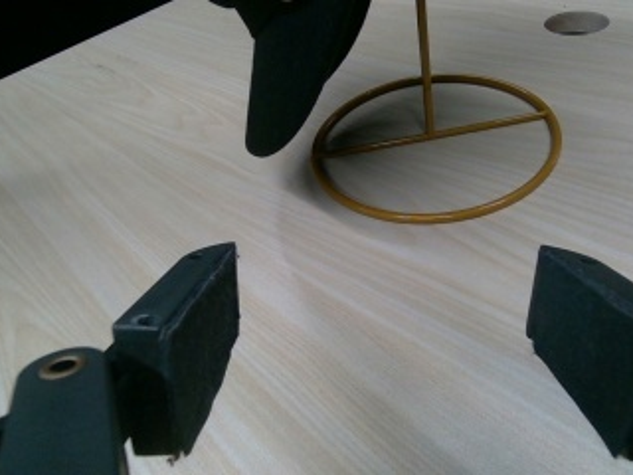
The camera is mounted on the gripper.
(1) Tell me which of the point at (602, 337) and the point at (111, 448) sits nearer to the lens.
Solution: the point at (111, 448)
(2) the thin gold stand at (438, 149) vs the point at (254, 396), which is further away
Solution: the thin gold stand at (438, 149)
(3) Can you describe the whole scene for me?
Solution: A pale wood-grain tabletop fills most of the view, with a gold-coloured wire stand that has a round base near the top and a dark object hanging down beside it. Two dark gripper fingers reach in from the left and right edges. There is also a round hole or disc in the surface at the upper right.
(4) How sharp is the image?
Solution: Slightly soft and a bit grainy.
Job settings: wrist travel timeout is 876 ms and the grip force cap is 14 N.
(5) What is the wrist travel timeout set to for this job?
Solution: The wrist travel timeout is set to 876 ms.
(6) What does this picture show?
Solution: It shows a gripper's dark fingers over a light wood-grain table, facing a gold wire stand with a ring-shaped base and a dark object next to it.
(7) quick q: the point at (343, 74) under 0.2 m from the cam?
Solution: no
